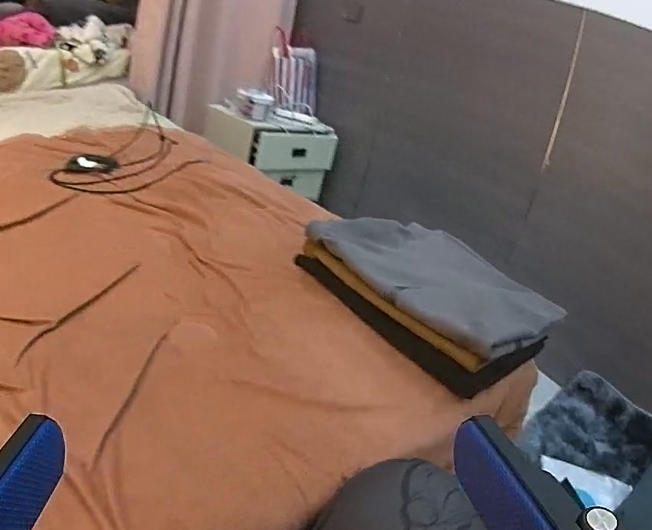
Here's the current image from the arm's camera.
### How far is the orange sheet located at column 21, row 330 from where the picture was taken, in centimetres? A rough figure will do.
About 41cm.

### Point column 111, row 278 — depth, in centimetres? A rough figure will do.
About 55cm.

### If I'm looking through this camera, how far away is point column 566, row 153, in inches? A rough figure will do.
About 50in.

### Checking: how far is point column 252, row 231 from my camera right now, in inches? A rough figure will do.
About 30in.

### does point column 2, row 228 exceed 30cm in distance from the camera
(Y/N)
Y.

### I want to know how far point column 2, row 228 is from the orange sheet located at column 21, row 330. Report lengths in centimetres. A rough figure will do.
About 26cm.

